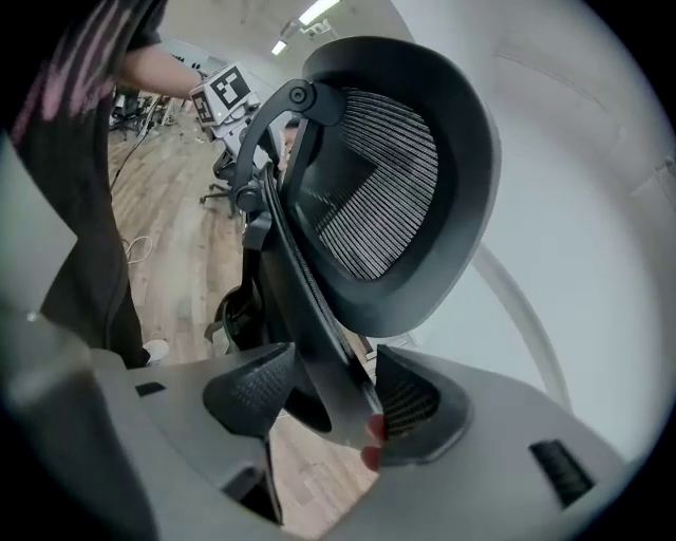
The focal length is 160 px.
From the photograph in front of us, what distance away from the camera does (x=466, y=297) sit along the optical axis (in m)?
1.120

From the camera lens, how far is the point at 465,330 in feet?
3.574

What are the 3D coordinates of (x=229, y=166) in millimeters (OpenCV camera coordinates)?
(-1021, -954, 1176)

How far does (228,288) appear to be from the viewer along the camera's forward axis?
3.475ft

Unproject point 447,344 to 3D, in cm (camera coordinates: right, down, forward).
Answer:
(95.6, 67.8, 116.2)

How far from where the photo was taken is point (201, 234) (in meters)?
1.143

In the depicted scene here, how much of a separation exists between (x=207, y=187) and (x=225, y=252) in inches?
43.81

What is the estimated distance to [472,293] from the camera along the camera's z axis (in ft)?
3.582

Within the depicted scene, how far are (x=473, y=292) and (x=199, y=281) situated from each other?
211.9 cm

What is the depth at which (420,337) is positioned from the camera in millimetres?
1316

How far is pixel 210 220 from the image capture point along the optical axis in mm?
1310

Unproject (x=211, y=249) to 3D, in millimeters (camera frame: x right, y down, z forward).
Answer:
(-1076, -153, 1142)

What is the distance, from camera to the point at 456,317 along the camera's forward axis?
115.0 centimetres

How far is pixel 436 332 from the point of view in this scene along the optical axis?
1.237m

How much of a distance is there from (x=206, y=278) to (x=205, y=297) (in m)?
0.164
